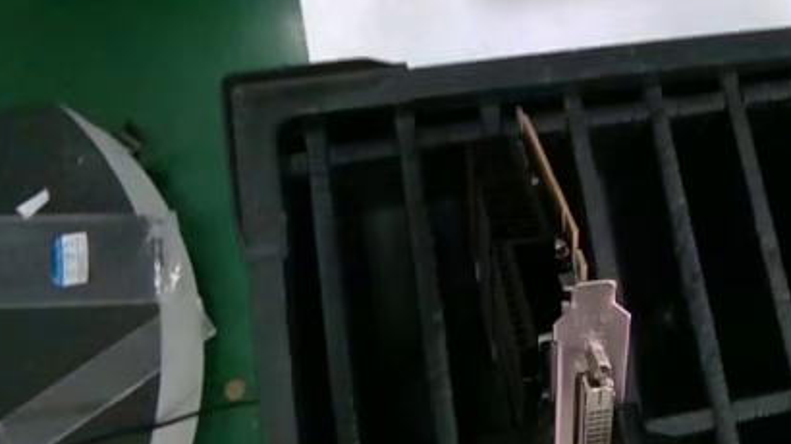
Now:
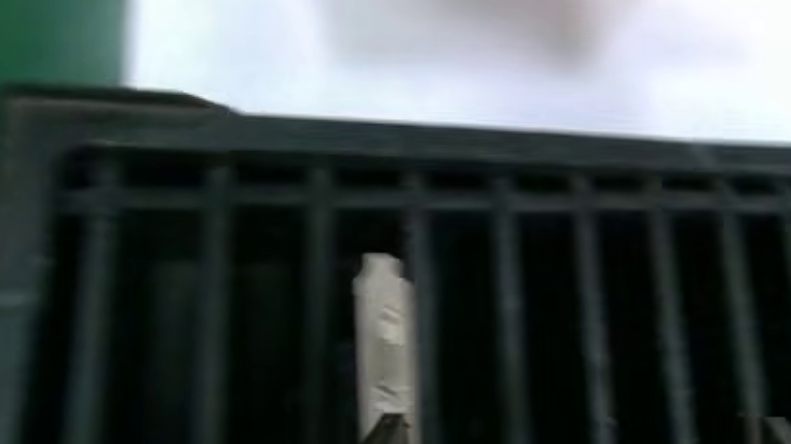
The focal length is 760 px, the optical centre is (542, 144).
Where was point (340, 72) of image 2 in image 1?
[487, 16]
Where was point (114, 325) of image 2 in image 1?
[344, 262]
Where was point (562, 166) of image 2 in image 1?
[707, 68]
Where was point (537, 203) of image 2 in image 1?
[690, 106]
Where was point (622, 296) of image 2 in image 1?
[786, 183]
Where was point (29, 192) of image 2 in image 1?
[261, 160]
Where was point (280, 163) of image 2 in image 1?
[453, 105]
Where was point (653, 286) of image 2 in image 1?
out of view
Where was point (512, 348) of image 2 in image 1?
[686, 242]
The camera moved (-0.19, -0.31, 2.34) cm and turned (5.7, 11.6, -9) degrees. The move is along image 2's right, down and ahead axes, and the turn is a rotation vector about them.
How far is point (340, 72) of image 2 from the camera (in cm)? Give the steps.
In image 1: (487, 16)
Lens distortion: small
With the camera's turn undone = (487, 16) rotated by (-5.7, -11.6, 9) degrees = (346, 70)
Disparity in x = 346 - 340 = 6 px, too small to triangulate
Depth by eye ~ 46.8 cm
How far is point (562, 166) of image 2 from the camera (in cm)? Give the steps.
In image 1: (707, 68)
Lens distortion: small
With the camera's turn undone = (707, 68) rotated by (-5.7, -11.6, 9) degrees = (554, 159)
Disparity in x = 554 - 562 = -8 px, too small to triangulate
Depth by eye ~ 33.6 cm
